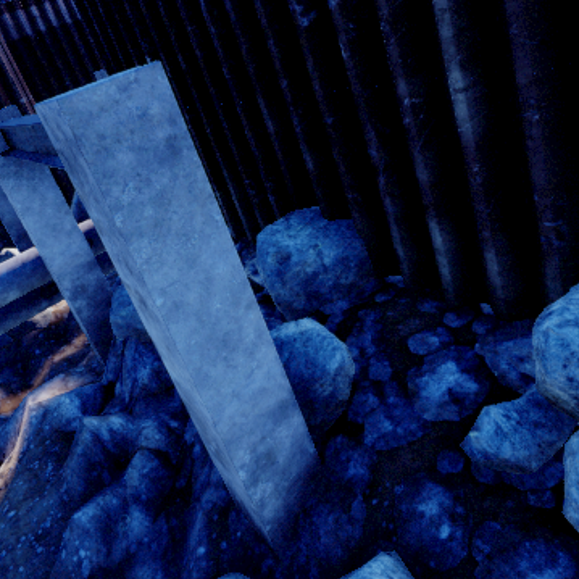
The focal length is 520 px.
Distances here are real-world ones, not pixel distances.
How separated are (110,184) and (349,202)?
9.76 feet

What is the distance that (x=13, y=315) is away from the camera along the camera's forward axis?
9652mm

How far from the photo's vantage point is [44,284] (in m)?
9.88

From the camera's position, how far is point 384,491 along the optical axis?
3892mm

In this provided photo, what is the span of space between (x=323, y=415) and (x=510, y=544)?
157cm

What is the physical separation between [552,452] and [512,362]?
2.62 feet

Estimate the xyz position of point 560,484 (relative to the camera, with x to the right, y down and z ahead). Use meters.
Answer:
(1.60, 1.12, 3.31)

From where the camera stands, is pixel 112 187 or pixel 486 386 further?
pixel 486 386

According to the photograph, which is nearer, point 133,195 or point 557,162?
point 133,195

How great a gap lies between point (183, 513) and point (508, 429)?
3.24 m

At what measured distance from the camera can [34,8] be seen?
1740 cm

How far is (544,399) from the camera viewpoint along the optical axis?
11.7 ft

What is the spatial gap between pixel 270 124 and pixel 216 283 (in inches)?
114

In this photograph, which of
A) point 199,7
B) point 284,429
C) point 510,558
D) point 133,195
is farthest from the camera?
point 199,7

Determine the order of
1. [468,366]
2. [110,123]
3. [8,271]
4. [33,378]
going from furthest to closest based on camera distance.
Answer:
[33,378] > [8,271] > [468,366] > [110,123]

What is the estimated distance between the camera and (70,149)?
2.73 meters

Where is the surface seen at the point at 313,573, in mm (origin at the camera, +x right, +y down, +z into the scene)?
(160, 1963, 4004)

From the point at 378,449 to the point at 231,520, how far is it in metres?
1.46

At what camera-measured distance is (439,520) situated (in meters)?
3.59

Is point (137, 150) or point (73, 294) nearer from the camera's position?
point (137, 150)

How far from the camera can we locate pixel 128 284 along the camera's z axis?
3.41m

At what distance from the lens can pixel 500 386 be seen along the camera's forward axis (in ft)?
12.9

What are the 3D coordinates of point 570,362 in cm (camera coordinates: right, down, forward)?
(159, 38, 308)
